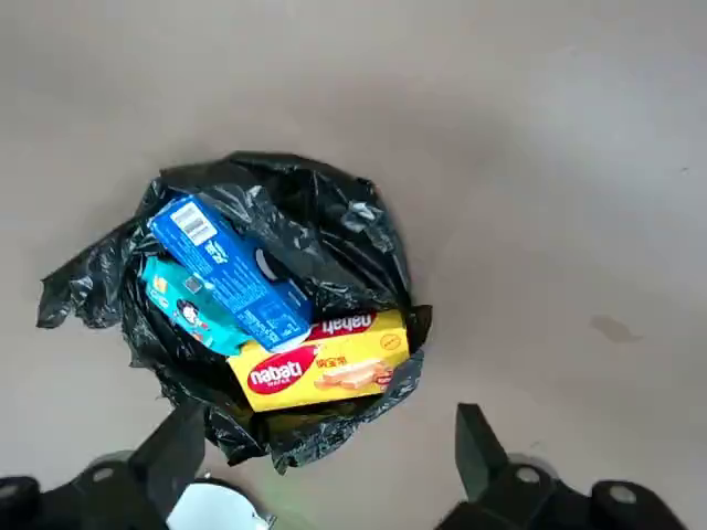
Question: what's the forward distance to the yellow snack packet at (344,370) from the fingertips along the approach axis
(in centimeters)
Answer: about 32.2 centimeters

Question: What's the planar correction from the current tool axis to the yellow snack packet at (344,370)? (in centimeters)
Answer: left: 1.0 centimeters and down: 10.4 centimeters

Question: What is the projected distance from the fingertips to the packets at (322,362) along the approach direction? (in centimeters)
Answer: about 31.9 centimeters

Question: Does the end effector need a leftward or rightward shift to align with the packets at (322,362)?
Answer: left

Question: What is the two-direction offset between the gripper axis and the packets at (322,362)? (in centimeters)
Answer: left: 3.5 centimeters and down: 9.4 centimeters

